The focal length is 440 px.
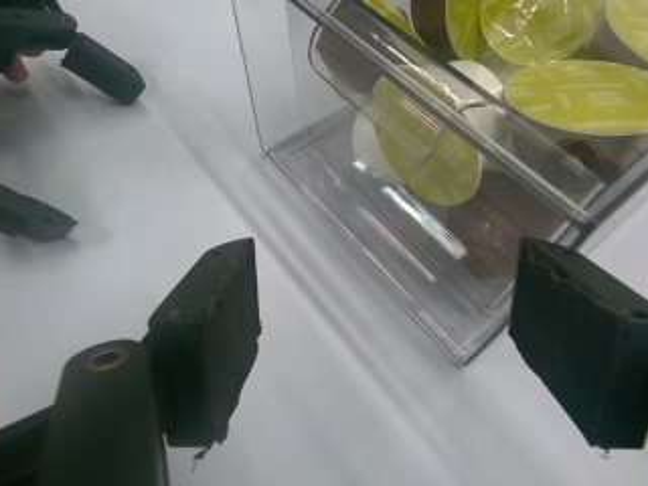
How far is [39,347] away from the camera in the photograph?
0.195 metres

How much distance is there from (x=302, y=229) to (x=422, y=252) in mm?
60

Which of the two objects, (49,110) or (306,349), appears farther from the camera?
(49,110)

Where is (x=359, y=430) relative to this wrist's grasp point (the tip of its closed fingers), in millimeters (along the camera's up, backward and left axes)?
(-68, -62, 1)

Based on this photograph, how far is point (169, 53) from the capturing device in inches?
11.67

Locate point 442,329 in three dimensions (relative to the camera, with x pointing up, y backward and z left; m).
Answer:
(-0.038, -0.193, -0.053)

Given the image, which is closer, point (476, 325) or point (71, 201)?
point (476, 325)

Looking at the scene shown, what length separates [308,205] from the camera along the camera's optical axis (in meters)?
0.230

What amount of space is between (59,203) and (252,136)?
0.348 feet

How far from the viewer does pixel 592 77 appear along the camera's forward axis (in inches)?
5.57

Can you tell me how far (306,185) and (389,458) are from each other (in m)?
0.138

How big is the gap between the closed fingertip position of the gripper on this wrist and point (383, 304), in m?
0.092

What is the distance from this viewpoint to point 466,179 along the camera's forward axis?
148 mm

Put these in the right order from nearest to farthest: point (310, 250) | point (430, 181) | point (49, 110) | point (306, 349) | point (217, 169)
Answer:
point (430, 181), point (306, 349), point (310, 250), point (217, 169), point (49, 110)

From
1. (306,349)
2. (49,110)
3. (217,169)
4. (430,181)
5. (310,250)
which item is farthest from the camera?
(49,110)

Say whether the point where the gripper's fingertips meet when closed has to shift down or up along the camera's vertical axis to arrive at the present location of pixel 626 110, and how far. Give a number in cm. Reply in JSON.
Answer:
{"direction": "up", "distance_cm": 4.6}

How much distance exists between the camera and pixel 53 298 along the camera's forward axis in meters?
0.207

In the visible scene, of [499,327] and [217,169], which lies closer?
[499,327]

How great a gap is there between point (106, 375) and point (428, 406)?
14.4 cm

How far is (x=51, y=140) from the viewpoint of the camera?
25.8cm

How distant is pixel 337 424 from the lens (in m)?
0.175

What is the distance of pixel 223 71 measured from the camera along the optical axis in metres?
0.286

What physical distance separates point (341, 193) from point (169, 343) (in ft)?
0.564

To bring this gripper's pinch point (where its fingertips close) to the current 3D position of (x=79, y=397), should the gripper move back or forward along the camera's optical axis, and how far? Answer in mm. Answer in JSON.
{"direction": "back", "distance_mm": 52}

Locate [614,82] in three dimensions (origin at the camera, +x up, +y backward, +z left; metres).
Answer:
(0.053, -0.138, -0.095)

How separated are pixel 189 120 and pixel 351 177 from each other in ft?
0.342

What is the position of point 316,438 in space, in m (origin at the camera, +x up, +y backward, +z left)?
(-0.077, -0.173, 0.003)
